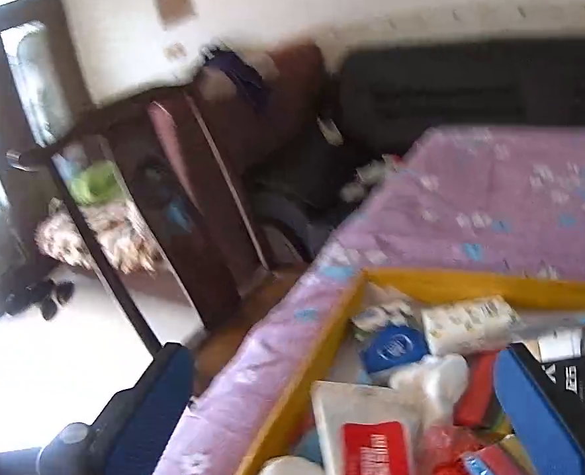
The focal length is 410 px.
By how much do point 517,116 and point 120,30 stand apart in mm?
2633

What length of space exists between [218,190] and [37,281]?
6.850 ft

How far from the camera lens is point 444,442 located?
0.209m

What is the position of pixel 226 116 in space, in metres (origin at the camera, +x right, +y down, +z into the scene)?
(-0.235, -0.418, 1.361)

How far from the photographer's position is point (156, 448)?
84 millimetres

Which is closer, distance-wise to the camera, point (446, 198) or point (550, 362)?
point (550, 362)

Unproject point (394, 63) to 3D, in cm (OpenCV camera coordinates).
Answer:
(41.3, -73.3, 155.5)

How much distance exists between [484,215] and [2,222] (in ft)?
10.065

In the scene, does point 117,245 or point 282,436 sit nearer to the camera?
point 282,436

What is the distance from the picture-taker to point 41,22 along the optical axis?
2.433 meters

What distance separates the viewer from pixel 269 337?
15.20 inches

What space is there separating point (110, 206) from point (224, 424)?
6.871ft

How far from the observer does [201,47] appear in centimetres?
225.7

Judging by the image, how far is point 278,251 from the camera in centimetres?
145.0

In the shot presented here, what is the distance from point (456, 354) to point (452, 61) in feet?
4.909

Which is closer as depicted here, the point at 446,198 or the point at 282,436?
the point at 282,436

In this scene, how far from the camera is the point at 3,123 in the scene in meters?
2.325

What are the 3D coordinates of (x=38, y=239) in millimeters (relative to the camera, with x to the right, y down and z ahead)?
(-1717, 15, 2354)

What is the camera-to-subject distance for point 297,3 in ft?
5.985

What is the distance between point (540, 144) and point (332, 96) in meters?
1.252

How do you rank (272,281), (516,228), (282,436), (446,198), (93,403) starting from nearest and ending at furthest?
(282,436) < (516,228) < (446,198) < (272,281) < (93,403)

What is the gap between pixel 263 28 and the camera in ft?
6.547

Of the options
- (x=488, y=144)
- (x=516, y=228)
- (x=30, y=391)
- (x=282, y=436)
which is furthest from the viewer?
(x=30, y=391)
